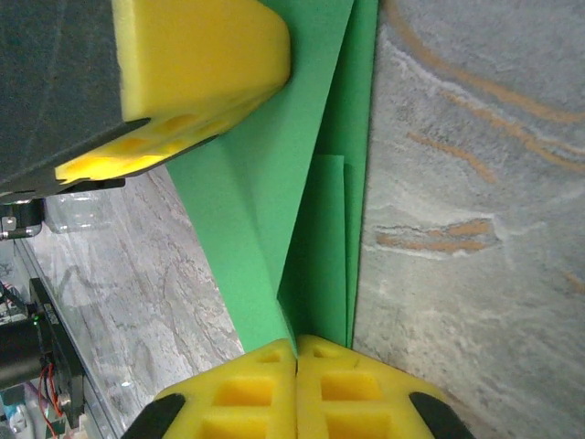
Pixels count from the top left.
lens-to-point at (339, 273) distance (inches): 3.3
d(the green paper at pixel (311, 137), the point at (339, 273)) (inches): 1.3
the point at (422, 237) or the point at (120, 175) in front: point at (422, 237)
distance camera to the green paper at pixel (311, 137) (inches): 3.3
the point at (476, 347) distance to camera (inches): 2.5
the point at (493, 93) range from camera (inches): 2.3
